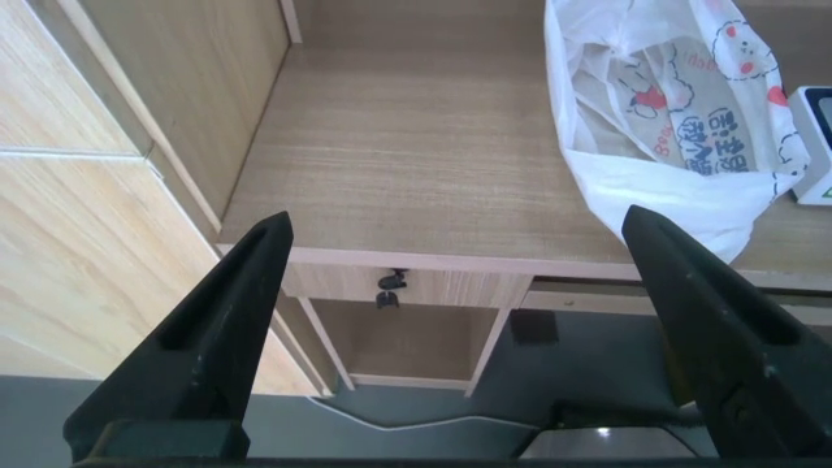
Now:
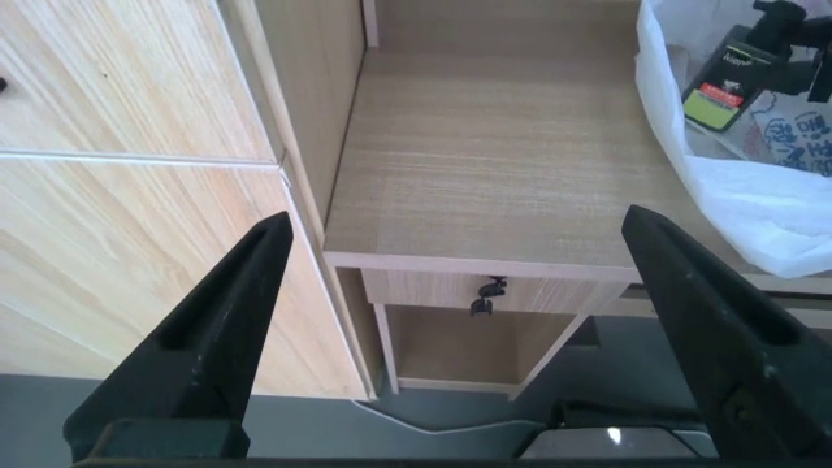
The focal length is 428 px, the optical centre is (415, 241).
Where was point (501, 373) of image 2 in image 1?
[454, 370]
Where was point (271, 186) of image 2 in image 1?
[144, 178]
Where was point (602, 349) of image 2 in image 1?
[560, 345]
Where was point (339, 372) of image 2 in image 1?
[282, 368]
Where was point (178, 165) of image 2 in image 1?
[46, 157]
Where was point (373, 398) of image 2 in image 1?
[328, 394]
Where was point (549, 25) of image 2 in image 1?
[477, 21]
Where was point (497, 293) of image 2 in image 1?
[397, 285]
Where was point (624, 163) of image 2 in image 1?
[530, 156]
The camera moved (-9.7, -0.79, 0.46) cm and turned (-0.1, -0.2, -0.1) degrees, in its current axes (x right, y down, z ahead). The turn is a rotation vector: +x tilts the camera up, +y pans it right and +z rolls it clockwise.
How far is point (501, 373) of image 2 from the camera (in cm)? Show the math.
Match in image 1: (454, 370)
Lens distortion: small
With the camera's turn undone = (454, 370) rotated by (0.1, 0.2, 0.1) degrees = (455, 369)
Parallax in x = 455 - 501 = -46 px
Pixels from centre = 455 - 415 = 40 px
Depth = (focal length * move right - pixels from centre * move ahead) / parallax = (428 * (-9.7) - 40 * 0.46) / (-46) = (-4151.6 - 18.4) / (-46) = -4170 / (-46) = 90.7 cm
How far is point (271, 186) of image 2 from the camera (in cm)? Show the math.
Match in image 1: (144, 178)
Lens distortion: small
With the camera's turn undone = (144, 178) rotated by (0.1, 0.2, 0.1) degrees = (146, 177)
Parallax in x = 146 - 271 = -125 px
Pixels from centre = 146 - 415 = -269 px
Depth = (focal length * move right - pixels from centre * move ahead) / parallax = (428 * (-9.7) - (-269) * 0.46) / (-125) = (-4151.6 - (-123.74)) / (-125) = -4027.86 / (-125) = 32.2 cm
